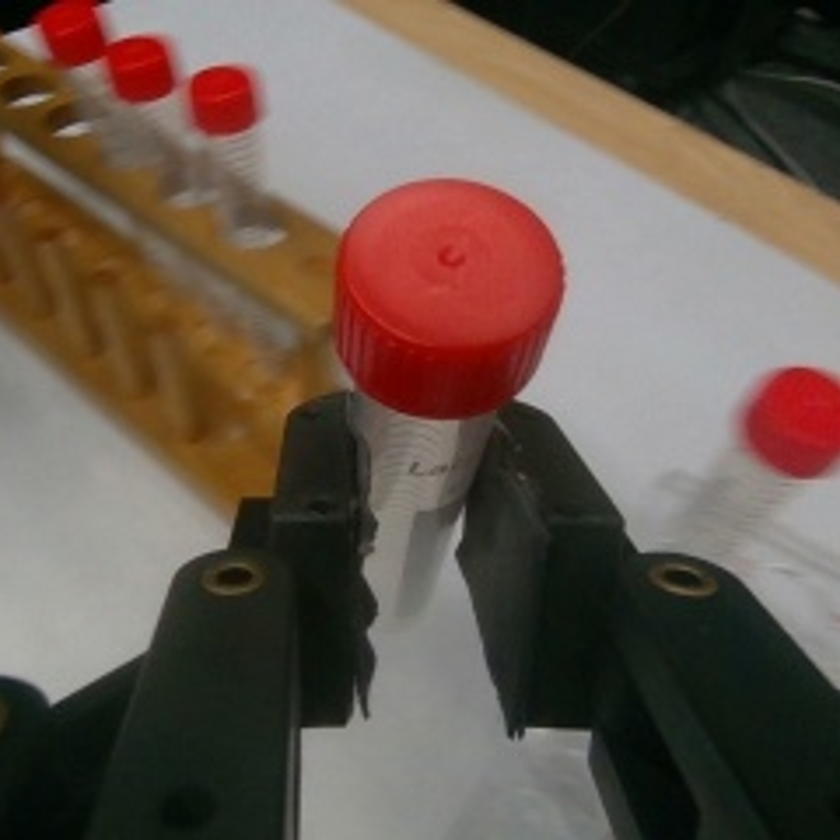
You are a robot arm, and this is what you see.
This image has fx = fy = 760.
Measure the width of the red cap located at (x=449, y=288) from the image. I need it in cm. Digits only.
1.6
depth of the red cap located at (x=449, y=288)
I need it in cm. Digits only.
5.5
